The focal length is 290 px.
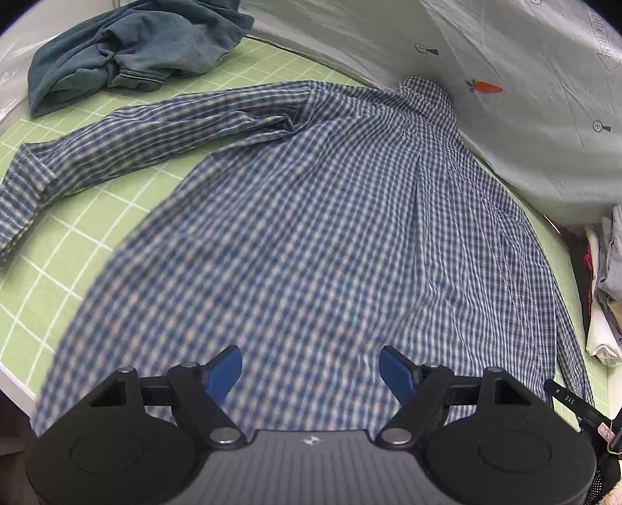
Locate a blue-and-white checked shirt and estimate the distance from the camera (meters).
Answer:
(311, 233), 0.270 meters

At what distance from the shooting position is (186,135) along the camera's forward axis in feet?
0.79

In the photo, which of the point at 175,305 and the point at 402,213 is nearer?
the point at 175,305

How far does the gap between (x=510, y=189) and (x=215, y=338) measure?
2.231 feet

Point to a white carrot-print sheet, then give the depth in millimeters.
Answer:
(505,78), 342 millimeters

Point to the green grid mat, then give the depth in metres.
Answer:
(58, 253), 0.179 metres

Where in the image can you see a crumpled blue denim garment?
(128,43)

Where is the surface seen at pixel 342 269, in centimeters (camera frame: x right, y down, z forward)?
(3.1, -1.2, 26.3)

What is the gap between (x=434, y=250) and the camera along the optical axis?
313 mm

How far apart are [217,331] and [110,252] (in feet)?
0.37

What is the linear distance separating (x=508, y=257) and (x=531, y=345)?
5.52 inches

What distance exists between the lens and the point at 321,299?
245 millimetres

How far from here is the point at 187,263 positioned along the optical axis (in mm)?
218

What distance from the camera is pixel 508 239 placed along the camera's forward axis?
14.92 inches

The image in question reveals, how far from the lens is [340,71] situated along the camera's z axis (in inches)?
18.36

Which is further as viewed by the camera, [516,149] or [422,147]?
[516,149]

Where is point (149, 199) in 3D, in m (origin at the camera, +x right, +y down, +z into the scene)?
(-0.143, -0.075, 0.228)

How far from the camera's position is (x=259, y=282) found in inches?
9.18

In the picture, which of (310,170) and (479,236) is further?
(479,236)

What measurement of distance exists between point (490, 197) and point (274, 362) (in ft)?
1.58

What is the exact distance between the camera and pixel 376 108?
0.38m
